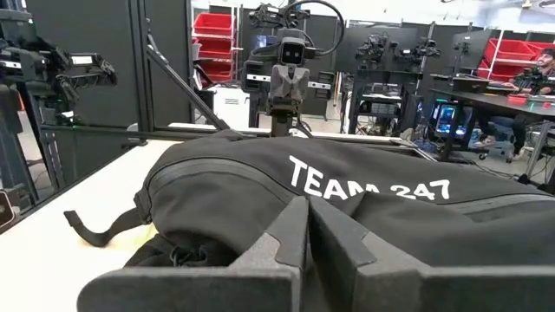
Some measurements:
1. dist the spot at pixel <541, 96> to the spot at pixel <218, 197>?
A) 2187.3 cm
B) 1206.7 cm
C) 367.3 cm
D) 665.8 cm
C
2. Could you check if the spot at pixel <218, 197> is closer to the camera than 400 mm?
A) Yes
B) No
A
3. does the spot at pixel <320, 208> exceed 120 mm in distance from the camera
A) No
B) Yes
A
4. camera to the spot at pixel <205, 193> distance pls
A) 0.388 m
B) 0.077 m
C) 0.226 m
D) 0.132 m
C
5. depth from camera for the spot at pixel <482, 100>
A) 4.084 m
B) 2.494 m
B
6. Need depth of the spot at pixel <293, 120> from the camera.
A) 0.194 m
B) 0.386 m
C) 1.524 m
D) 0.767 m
D
